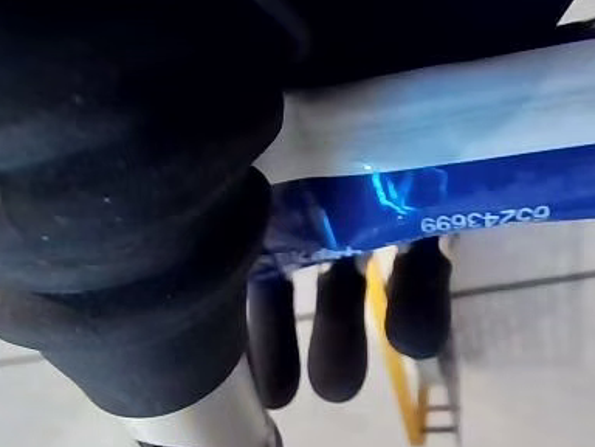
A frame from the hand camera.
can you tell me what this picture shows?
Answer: it's a close-up of a glossy blue and white package by black gripper parts, with a pale tiled floor and a blurry yellow object behind.
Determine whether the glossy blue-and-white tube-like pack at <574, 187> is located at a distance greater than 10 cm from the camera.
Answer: no
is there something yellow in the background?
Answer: yes, there's a long yellow piece in the blurry background.
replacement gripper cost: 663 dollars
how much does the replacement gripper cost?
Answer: 663 dollars
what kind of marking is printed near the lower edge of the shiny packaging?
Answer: there's a row of pale digits that looks upside down.
